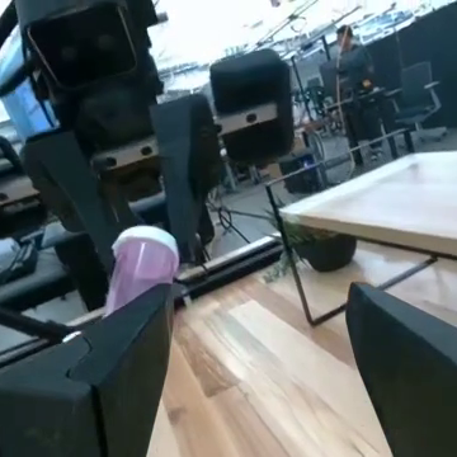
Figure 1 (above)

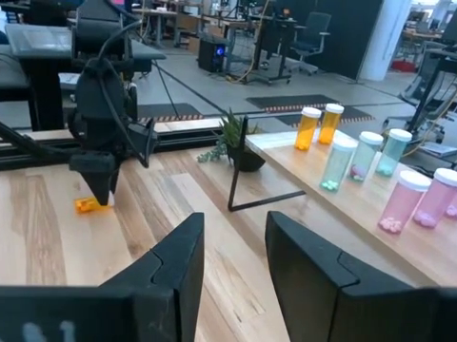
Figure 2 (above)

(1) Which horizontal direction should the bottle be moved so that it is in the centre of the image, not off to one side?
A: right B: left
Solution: B
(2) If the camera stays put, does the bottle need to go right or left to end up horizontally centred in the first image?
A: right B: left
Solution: A
